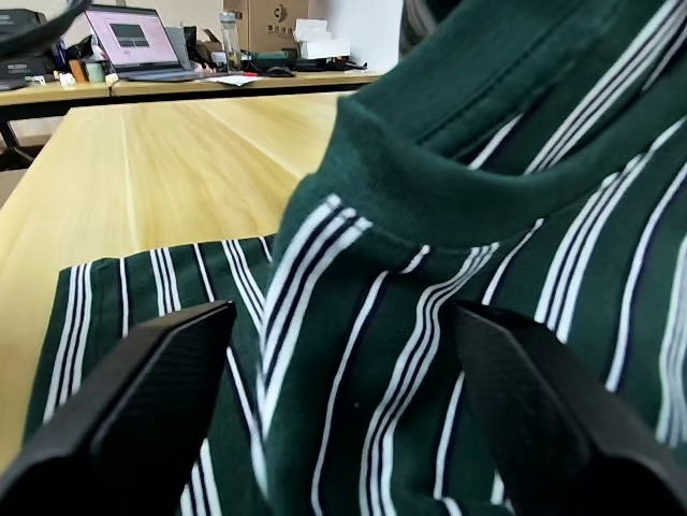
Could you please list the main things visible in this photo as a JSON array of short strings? ["dark green striped garment", "two black gripper fingers", "wooden table", "laptop", "clear bottle", "cardboard box", "computer mouse"]
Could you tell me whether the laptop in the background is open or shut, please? Open, with its screen on.
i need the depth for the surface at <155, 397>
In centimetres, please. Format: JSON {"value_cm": 6.2}
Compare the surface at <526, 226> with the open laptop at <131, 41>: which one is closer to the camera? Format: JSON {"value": "surface at <526, 226>"}
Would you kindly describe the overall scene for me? Two black gripper fingers are at a dark green garment with white and navy stripes, part of which lies on a light wooden table. Behind it is another desk holding electronics, a cardboard box and assorted small items.
